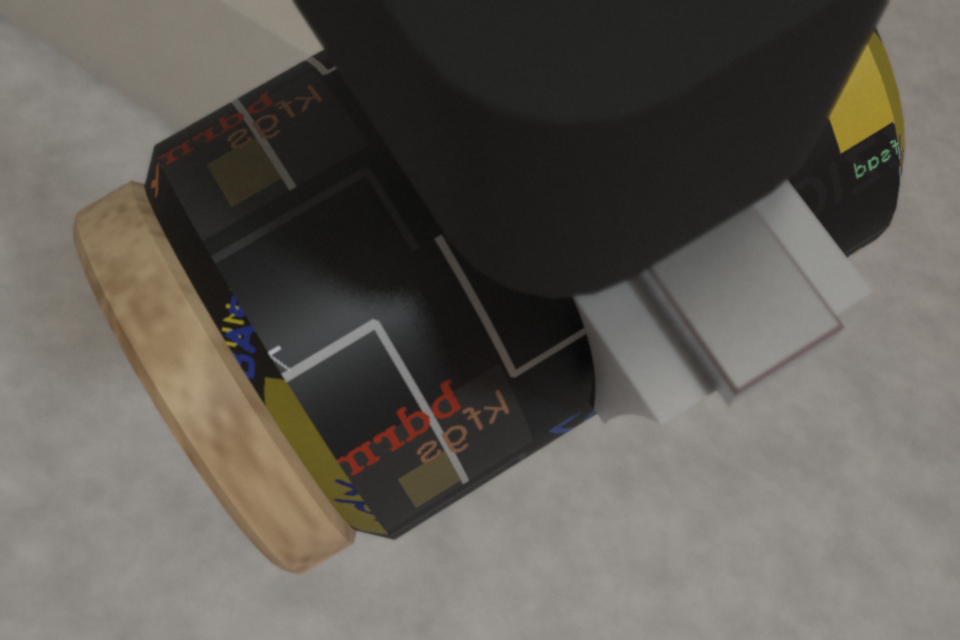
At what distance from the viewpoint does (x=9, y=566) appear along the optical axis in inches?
51.76

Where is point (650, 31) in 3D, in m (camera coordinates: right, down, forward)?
(0.013, -0.021, 0.087)

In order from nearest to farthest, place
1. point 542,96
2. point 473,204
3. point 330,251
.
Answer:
point 542,96 < point 473,204 < point 330,251

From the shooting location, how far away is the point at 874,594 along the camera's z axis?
1.548 metres

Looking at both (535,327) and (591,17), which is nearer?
(591,17)

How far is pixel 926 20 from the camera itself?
2.509 meters

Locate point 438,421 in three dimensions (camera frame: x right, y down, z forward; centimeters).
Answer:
(-0.7, 1.7, 19.8)

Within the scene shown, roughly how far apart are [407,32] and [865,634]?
155.9 centimetres

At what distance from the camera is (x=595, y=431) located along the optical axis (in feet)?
5.303

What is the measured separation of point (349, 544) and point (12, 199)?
61.82 inches

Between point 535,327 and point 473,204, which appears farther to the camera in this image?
point 535,327

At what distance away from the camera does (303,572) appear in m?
0.220

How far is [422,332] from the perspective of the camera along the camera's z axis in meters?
0.192

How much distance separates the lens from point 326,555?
0.714 ft

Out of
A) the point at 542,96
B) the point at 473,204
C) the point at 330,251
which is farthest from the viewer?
the point at 330,251

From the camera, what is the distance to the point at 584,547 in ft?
4.906

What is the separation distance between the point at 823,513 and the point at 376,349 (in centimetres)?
152.5

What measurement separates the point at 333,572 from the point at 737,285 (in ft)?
4.336

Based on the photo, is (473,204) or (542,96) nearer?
(542,96)

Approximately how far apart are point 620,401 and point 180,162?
87mm

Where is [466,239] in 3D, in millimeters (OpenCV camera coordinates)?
(-1, -8, 120)

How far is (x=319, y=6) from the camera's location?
12.0cm

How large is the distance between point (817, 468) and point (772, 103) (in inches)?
64.56
